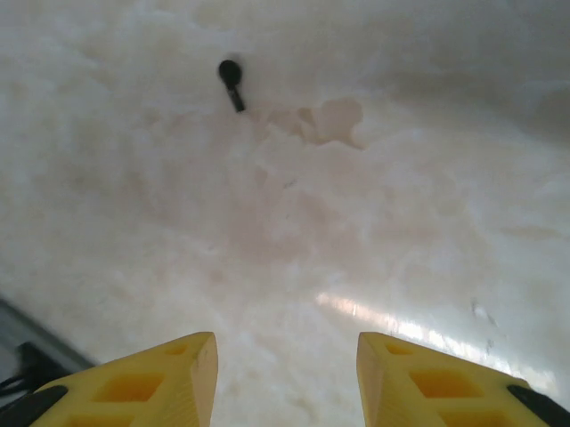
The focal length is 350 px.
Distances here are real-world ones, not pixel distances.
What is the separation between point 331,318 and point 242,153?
0.399 feet

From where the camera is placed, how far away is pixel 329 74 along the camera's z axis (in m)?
0.196

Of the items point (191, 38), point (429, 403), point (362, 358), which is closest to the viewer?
point (429, 403)

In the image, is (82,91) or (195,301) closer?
(195,301)

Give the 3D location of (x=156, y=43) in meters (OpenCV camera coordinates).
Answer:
(-0.095, -0.128, 0.256)

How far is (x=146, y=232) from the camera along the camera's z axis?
29.5 centimetres

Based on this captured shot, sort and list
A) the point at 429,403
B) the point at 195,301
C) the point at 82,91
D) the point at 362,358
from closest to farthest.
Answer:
the point at 429,403 → the point at 362,358 → the point at 195,301 → the point at 82,91

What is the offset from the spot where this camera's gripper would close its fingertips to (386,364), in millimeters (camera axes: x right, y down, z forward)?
(20, -5, -22)

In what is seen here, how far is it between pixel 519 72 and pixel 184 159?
209mm

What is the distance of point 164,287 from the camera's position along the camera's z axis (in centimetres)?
29.5

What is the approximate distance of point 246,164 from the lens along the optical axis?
23.4 cm

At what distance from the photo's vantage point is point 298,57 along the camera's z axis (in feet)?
0.668

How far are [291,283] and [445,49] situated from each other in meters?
0.158

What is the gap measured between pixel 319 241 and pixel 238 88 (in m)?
0.112

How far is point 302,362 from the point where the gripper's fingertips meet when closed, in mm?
159

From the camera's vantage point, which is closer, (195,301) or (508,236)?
(508,236)

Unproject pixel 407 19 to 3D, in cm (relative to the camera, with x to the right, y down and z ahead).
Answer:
(6.1, -9.9, 17.2)

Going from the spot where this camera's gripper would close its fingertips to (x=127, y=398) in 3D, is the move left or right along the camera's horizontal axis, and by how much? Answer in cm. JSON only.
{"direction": "left", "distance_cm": 3.3}

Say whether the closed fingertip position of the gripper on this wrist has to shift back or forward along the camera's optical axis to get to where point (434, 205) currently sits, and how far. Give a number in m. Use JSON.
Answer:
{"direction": "forward", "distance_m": 0.088}

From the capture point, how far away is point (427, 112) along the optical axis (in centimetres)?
17.5

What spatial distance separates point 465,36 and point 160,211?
0.235 metres

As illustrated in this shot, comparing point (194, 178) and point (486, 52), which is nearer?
point (486, 52)

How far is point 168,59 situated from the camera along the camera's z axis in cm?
25.2

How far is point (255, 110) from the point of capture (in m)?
0.224

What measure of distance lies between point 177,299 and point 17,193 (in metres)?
0.259

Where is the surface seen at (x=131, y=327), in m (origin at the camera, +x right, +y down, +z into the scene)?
(-0.145, 0.105, 0.329)

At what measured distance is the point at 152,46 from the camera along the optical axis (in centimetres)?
25.8
